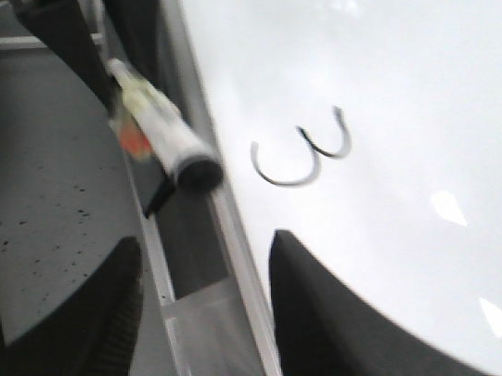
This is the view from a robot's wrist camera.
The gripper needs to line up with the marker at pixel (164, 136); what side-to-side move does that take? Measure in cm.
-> Left 1.5 centimeters.
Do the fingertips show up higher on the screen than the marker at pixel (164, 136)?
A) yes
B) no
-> B
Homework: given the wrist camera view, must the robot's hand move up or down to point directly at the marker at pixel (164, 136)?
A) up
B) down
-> A
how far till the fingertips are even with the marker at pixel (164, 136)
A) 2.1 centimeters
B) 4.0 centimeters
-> B
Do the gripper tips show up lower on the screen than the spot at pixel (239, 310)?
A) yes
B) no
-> B
